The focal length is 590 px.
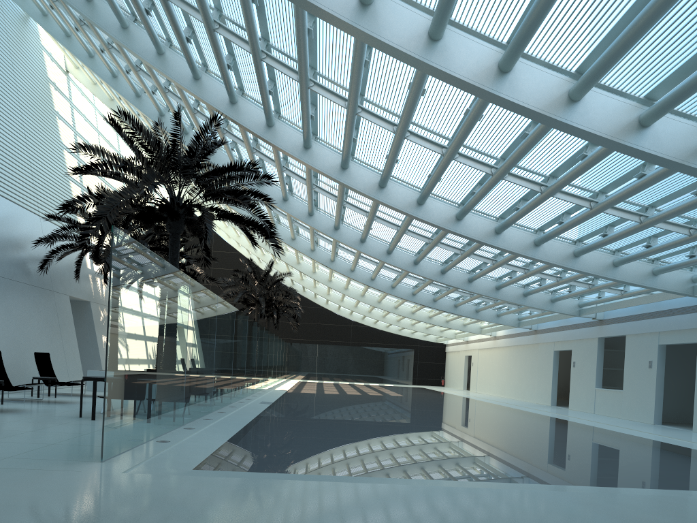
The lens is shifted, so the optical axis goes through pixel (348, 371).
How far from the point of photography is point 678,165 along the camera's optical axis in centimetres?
762

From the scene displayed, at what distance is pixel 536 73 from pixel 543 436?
24.1ft

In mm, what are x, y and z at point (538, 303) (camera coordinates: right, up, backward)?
(6382, 2300, -19907)

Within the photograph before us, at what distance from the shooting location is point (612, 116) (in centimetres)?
749

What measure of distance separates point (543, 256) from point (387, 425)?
17.6ft

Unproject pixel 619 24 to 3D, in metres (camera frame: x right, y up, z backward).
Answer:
(2.95, 3.78, -6.46)

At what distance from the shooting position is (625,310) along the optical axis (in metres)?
18.6

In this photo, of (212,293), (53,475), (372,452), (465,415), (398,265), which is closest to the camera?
(53,475)

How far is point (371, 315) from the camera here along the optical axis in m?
37.9

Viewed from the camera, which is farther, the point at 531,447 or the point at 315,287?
the point at 315,287

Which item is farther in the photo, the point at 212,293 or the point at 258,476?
the point at 212,293

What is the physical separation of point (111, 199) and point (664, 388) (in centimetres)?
1596

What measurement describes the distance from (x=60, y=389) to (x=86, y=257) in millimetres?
6930

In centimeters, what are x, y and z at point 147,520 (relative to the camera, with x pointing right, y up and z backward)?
(-149, -110, -439)

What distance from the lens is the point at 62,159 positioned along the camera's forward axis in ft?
74.8

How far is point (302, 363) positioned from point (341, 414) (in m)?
27.9

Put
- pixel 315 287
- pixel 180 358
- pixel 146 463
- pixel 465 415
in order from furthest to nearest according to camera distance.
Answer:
pixel 315 287
pixel 465 415
pixel 180 358
pixel 146 463

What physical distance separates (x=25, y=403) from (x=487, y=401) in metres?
18.5

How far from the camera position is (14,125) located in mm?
19145

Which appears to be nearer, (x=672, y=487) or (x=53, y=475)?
(x=53, y=475)

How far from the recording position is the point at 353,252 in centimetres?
2270

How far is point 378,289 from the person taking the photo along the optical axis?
84.4 feet

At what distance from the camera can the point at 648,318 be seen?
17.3m
